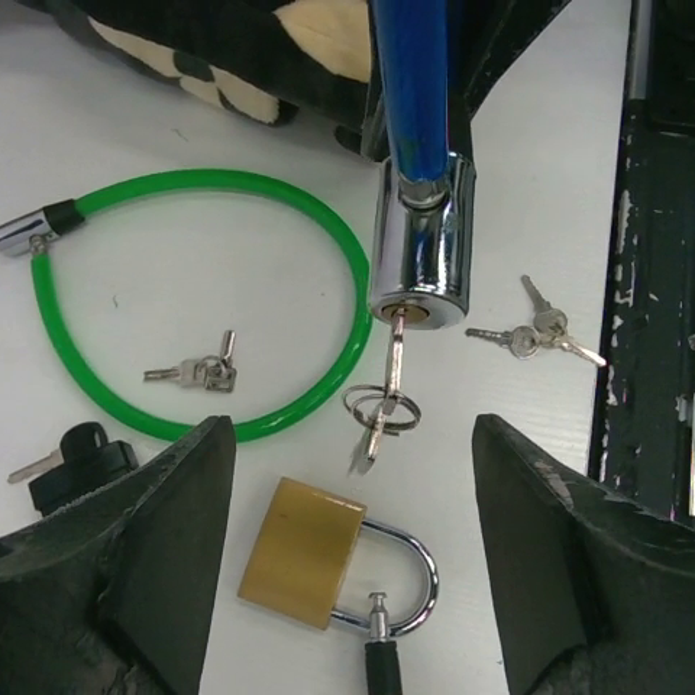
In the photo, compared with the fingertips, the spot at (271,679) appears lower.
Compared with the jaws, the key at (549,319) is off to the right.
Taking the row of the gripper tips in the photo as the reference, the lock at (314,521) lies below it.
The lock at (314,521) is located 20.1 cm from the end effector's fingertips.
